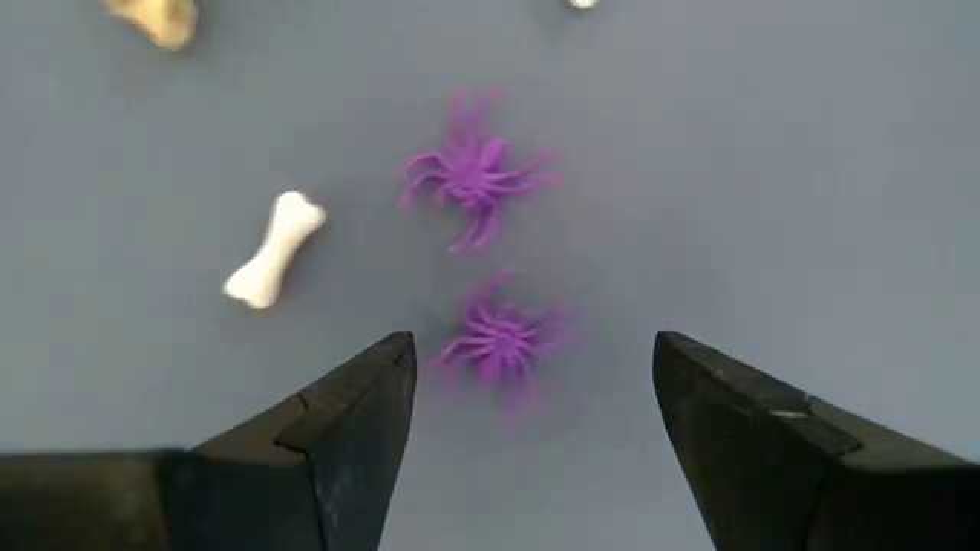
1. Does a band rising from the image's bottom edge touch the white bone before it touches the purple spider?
No
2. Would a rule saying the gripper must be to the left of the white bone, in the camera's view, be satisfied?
No
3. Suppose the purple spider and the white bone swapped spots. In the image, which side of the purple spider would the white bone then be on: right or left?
Right
